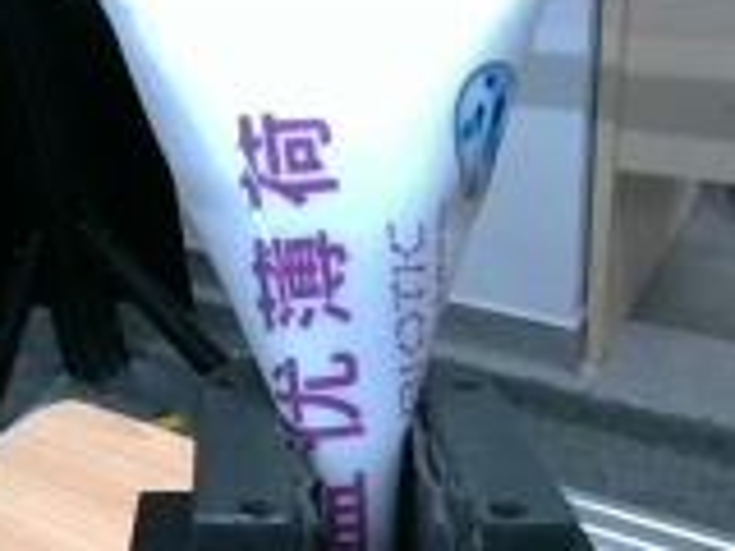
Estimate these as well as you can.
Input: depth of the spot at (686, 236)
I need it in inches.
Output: 74.3in.
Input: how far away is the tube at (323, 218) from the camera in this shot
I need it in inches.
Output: 3.3in.
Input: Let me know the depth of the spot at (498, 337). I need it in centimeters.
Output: 162.7cm.
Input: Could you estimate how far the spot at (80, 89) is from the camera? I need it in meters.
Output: 1.465m.
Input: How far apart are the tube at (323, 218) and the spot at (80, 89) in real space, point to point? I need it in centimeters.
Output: 147.0cm.
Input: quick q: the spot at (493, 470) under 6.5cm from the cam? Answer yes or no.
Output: No.
